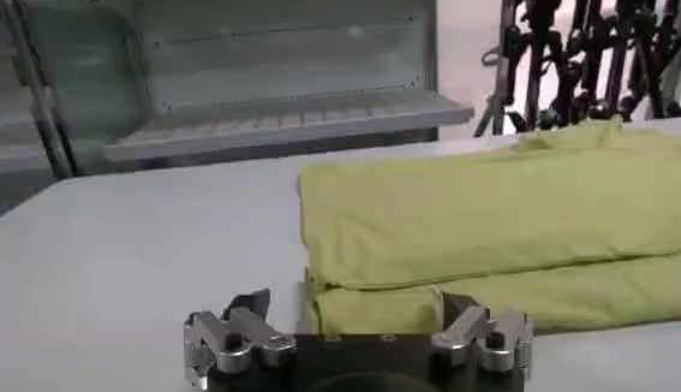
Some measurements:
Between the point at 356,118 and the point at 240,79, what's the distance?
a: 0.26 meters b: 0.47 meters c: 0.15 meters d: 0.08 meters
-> b
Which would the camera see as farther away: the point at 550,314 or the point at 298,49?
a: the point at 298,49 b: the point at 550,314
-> a
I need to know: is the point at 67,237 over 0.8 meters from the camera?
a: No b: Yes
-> a
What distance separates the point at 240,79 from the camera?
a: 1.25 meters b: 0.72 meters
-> a
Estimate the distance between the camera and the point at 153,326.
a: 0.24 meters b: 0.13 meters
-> a
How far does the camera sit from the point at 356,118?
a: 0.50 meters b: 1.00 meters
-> b
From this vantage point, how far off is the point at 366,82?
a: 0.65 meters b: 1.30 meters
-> b
